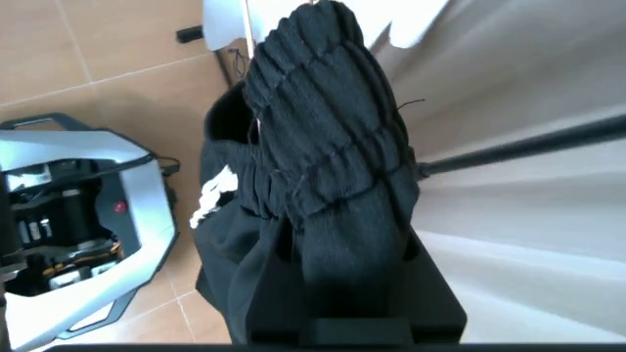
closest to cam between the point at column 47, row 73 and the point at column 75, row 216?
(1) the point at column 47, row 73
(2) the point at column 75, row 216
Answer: 2
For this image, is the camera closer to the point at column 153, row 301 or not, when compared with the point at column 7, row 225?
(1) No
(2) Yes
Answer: 1
